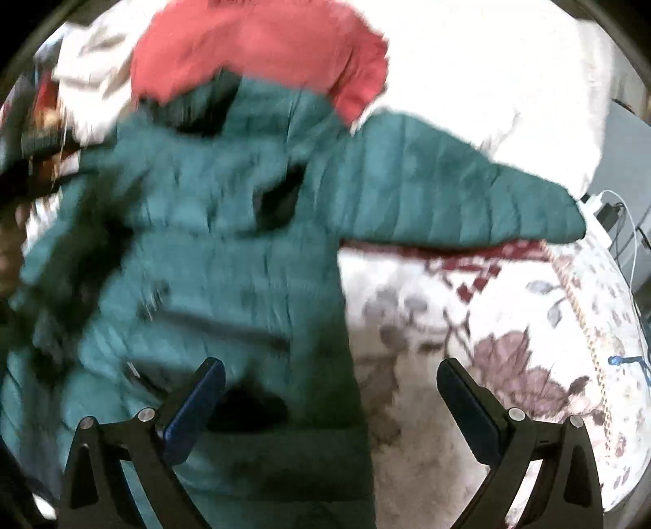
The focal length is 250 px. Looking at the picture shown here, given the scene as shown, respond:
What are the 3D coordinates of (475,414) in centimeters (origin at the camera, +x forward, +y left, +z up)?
(7.0, -5.3, -4.5)

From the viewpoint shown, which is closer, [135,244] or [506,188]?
[135,244]

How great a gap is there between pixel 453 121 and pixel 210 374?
42.3 cm

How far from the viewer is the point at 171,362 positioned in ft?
0.440

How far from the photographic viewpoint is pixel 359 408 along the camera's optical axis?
0.142 m

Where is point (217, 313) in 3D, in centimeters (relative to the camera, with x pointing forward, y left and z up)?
(16.2, 7.7, -1.8)

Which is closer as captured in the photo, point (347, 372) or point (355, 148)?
point (347, 372)

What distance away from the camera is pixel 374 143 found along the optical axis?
250 millimetres

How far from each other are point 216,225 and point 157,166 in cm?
11.0

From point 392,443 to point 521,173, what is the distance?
0.402m

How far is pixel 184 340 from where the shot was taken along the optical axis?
144 mm

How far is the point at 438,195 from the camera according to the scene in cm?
26.6

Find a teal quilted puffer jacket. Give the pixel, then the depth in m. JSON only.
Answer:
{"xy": [228, 252], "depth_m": 0.201}

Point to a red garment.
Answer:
[261,44]

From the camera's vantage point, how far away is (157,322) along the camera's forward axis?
0.147m

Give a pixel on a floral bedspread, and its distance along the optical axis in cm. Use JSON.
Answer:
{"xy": [508, 345], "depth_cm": 21.8}

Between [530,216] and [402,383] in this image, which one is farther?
[530,216]

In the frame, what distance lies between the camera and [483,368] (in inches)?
8.44

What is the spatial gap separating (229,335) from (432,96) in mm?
427

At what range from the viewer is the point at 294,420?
129 mm
